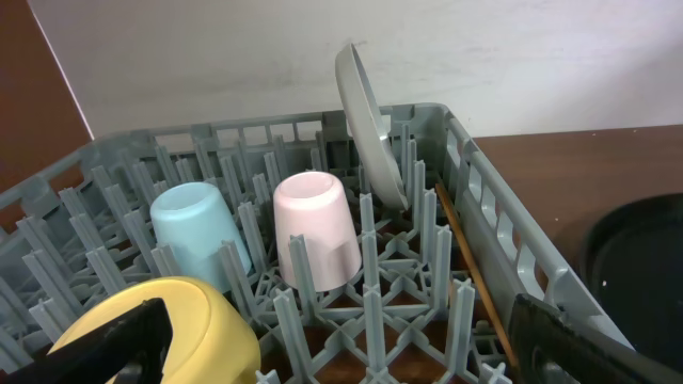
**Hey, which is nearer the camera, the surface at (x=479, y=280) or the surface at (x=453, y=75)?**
surface at (x=479, y=280)

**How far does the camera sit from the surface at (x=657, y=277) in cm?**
29.8

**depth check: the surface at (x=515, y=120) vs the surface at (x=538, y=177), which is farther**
surface at (x=515, y=120)

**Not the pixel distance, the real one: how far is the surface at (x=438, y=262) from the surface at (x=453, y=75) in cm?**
39.8

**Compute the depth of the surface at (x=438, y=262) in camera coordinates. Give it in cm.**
25.8

